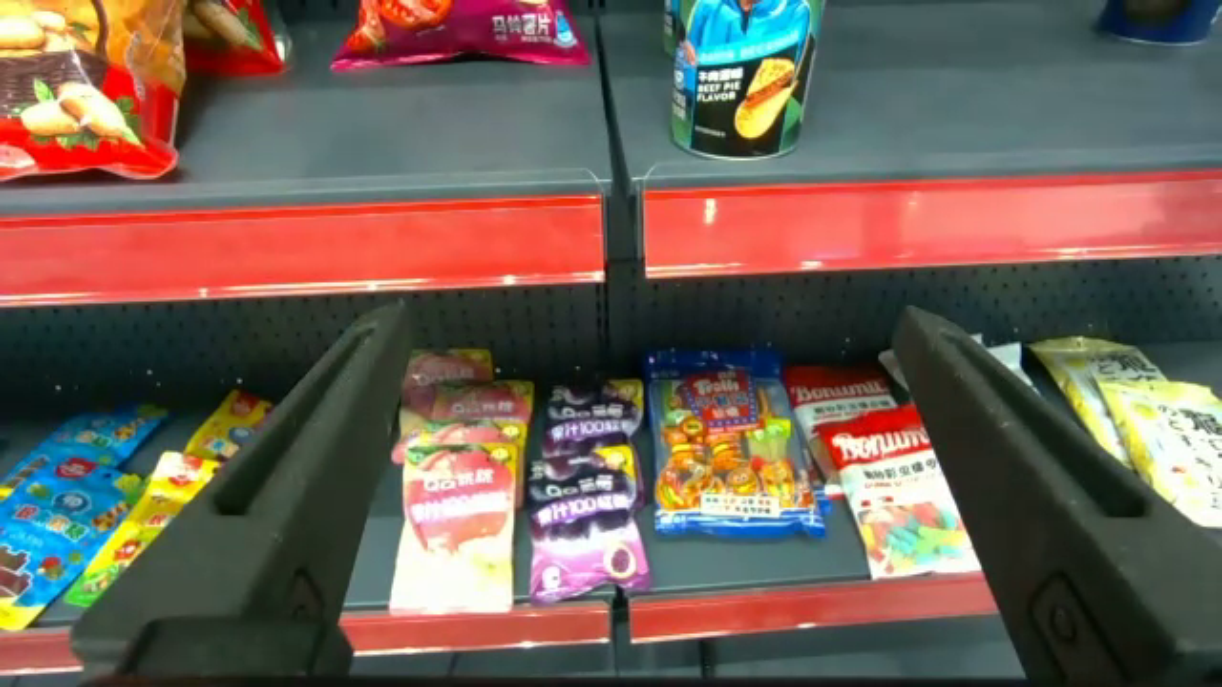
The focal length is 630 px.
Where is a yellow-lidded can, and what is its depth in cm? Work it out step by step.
Pixel: (743, 86)
Edges: (673, 79), (808, 79)
Span in the image = 808 − 673 = 135 px
Real span ≈ 6.2 cm
Depth = focal length × real span ÷ span in the image = 630 × 6.2 ÷ 135 = 28.9 cm
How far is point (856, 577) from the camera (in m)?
0.573
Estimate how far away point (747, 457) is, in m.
0.628
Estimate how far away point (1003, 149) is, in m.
0.309
